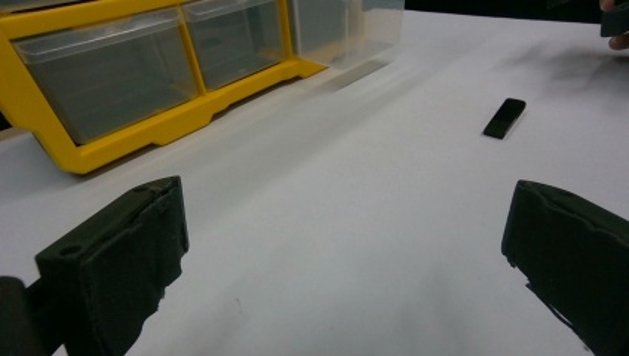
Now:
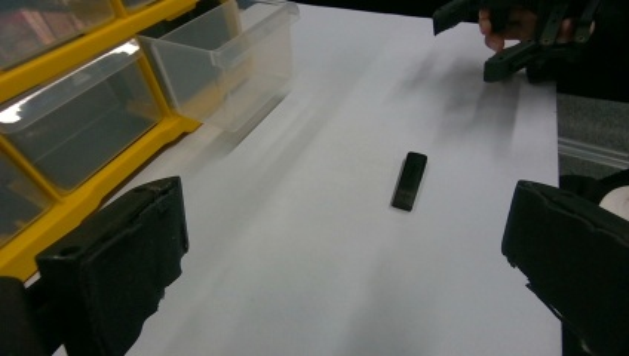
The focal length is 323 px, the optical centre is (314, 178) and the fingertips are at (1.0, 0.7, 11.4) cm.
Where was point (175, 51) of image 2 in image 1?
out of view
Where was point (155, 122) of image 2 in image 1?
[277, 61]
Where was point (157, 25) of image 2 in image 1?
out of view
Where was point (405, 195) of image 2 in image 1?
[499, 124]
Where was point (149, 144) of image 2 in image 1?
[271, 74]
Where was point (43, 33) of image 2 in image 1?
out of view
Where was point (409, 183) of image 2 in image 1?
[504, 116]
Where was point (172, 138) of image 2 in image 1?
[289, 77]
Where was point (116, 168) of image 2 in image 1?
[244, 84]
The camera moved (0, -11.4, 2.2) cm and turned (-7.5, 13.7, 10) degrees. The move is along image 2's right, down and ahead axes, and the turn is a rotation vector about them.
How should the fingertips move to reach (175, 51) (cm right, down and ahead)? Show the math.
Match in image 1: out of view, so can't triangulate
Depth ~ 25.8 cm
Right of the camera ~ -11.2 cm
Down from the camera ~ -10.3 cm
Offset = (right, down, depth) - fingertips = (-11.2, -10.3, 25.8) - (1.0, 0.7, 11.4) = (-12.2, -11.0, 14.4) cm
If I closed now, would that point be between the fingertips? no
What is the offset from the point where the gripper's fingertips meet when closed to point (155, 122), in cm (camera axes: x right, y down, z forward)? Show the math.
Match in image 1: (277, 61)
Lens distortion: small
Corrected for the turn = (277, 61) rotated by (7.5, -13.7, -10) degrees = (163, 17)
Parallax in y = 17 - 122 = -105 px
Pixels from centre = 17 - 178 = -161 px
Depth = (focal length * move down - pixels from centre * move ahead) / parallax = (323 * (-11.4) - (-161) * 2.2) / (-105) = (-3682.2 - (-354.2)) / (-105) = -3328 / (-105) = 31.7 cm
Right of the camera ~ -15.8 cm
Down from the camera ~ -5.5 cm
Offset = (right, down, depth) - fingertips = (-15.8, -5.5, 31.7) - (1.0, 0.7, 11.4) = (-16.8, -6.2, 20.3) cm
If I closed now, would that point be between the fingertips? no
